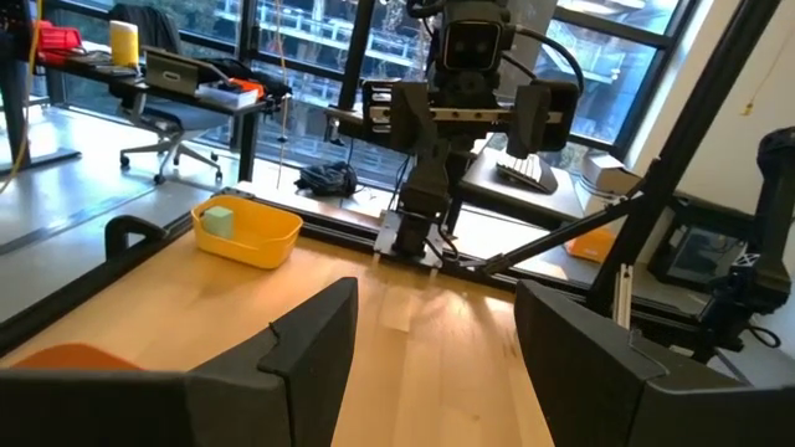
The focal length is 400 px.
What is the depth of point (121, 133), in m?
3.28
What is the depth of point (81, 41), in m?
2.03
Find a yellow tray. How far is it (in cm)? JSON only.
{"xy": [266, 225], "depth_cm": 67.1}
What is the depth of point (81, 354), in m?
0.34
